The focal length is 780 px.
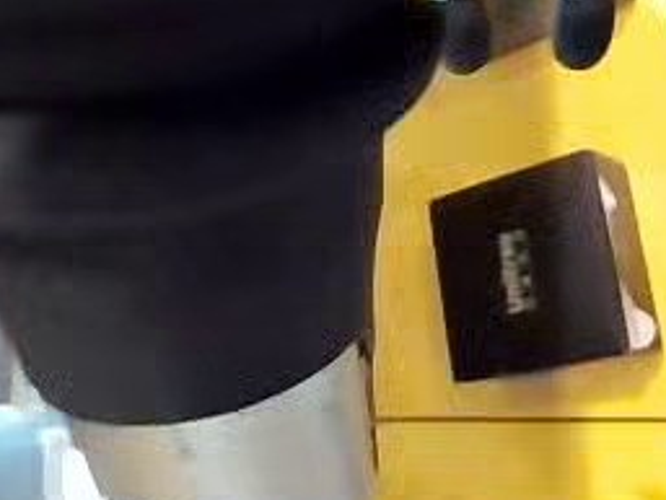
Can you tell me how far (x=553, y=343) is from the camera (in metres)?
0.398

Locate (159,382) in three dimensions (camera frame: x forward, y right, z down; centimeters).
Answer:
(6.4, -1.3, 1.0)

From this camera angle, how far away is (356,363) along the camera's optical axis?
0.072 meters

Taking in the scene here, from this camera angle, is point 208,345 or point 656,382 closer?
point 208,345

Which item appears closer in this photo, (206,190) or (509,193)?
(206,190)

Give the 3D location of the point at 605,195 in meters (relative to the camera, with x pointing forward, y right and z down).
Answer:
(0.386, 0.139, -0.028)

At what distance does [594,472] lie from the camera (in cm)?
39.5

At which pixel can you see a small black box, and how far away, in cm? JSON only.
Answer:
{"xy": [540, 262], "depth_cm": 40.4}

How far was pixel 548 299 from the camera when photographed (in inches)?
15.77

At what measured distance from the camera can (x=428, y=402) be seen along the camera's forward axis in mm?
464

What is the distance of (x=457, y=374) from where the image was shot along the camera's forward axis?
1.455ft

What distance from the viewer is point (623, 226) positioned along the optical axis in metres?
0.386

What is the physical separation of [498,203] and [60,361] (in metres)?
0.376

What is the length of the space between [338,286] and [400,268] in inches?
16.72

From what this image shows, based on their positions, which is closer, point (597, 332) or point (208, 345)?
point (208, 345)

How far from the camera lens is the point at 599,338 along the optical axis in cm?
38.2

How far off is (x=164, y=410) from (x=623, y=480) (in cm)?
37.3
